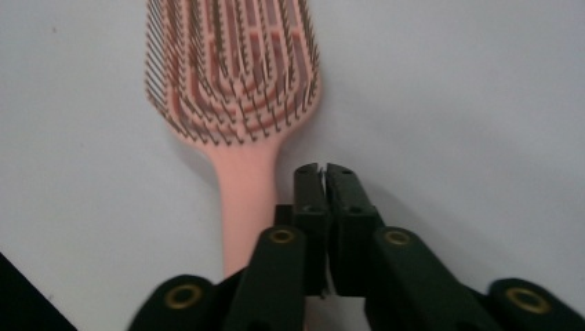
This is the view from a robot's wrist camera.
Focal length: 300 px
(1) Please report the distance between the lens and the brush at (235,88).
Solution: approx. 12.4 cm
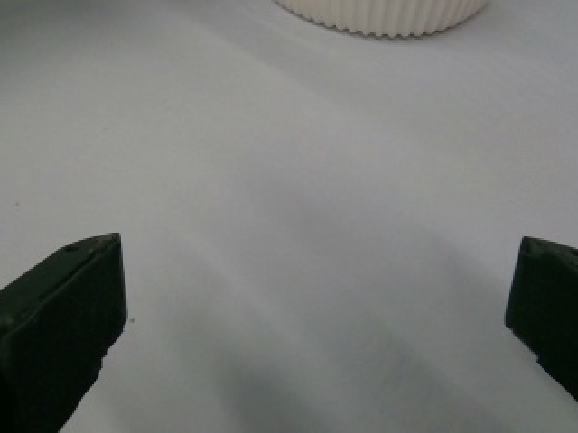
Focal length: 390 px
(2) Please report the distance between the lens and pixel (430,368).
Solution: approx. 11.9 cm
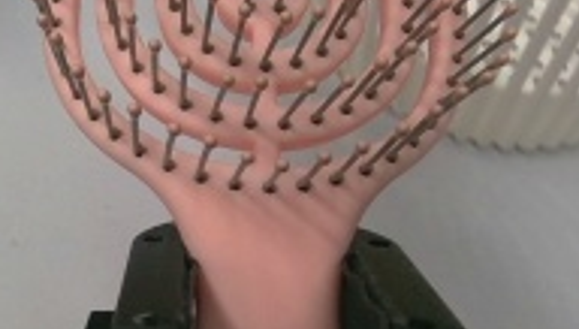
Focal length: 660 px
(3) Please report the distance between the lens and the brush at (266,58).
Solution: approx. 8.7 cm
